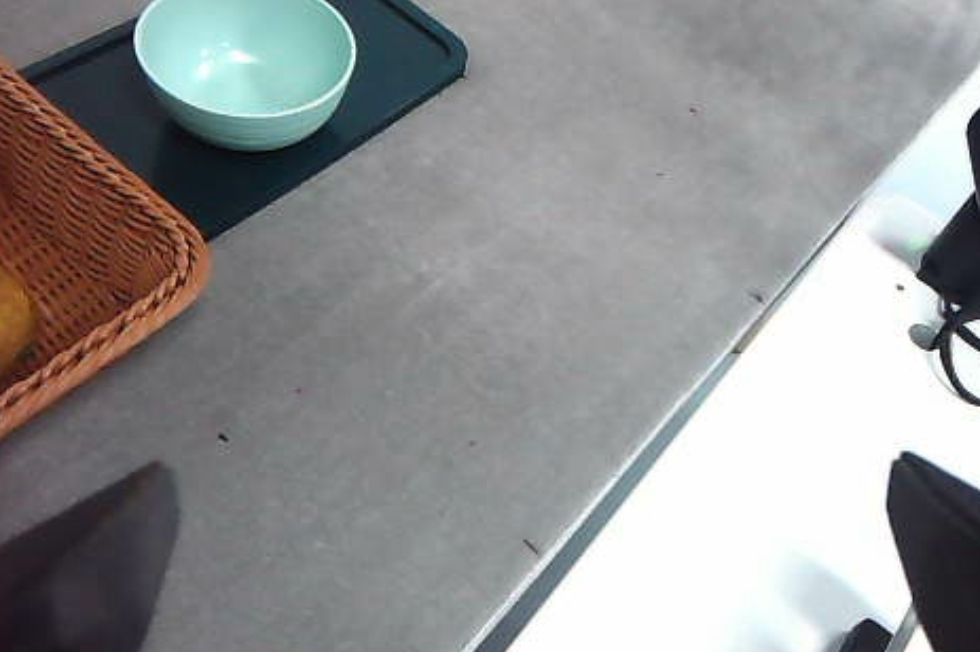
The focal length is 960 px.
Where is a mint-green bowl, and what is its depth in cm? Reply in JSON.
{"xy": [246, 58], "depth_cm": 60.8}
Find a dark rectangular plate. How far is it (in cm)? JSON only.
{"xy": [384, 62], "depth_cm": 64.7}
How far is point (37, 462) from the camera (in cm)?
44.2
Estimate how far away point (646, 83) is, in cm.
69.3
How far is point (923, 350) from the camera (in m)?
0.59
